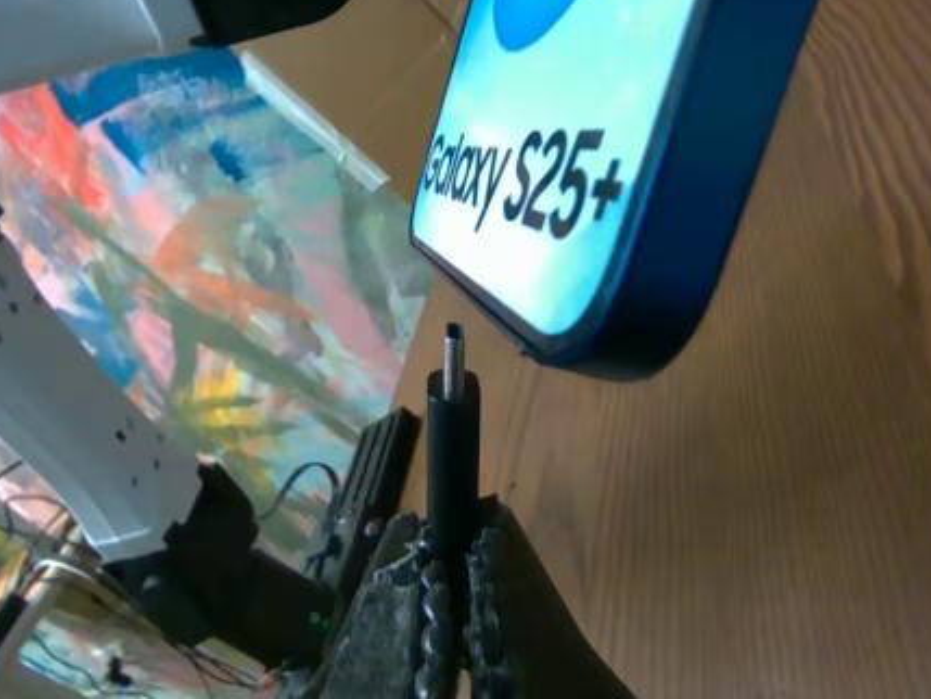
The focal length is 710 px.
> If the gripper were to line up with the phone, would it shift left or right?
Right.
> What's the distance from my viewpoint to the phone?
2.0 inches.
